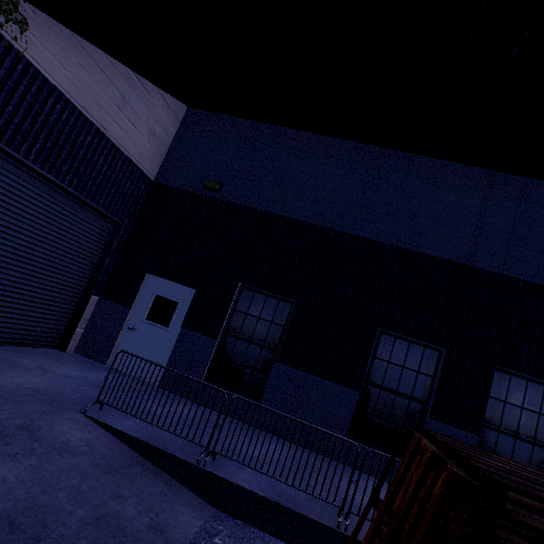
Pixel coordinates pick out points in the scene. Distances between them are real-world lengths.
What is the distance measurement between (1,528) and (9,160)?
20.3ft

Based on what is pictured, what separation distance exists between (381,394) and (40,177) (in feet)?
27.7

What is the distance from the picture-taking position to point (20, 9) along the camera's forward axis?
5.87 meters

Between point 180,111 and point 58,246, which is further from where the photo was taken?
point 180,111

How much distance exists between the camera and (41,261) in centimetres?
759

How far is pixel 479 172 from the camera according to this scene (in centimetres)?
788

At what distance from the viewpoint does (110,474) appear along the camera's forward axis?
13.4 ft

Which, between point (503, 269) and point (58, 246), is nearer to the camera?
point (503, 269)

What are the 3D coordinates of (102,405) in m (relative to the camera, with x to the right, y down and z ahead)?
(-2.69, 2.14, 5.50)

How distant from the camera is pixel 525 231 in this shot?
7.28m

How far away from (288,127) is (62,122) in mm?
5191

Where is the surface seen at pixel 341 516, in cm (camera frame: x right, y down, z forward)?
(90, 314, 413)

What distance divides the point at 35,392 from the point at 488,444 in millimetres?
8299

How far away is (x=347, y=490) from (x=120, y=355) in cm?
652

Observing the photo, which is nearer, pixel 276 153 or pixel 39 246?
pixel 39 246

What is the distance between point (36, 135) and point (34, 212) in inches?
59.2

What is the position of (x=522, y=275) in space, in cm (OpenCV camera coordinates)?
(559, 8, 704)

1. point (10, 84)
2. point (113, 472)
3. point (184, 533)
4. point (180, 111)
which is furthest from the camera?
point (180, 111)

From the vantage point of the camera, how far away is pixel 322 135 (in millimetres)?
9070

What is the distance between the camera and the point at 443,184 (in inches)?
315

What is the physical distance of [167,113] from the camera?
9.59 metres

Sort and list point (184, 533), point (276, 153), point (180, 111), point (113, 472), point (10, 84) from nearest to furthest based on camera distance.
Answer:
point (184, 533) < point (113, 472) < point (10, 84) < point (276, 153) < point (180, 111)

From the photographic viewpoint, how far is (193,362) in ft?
26.6
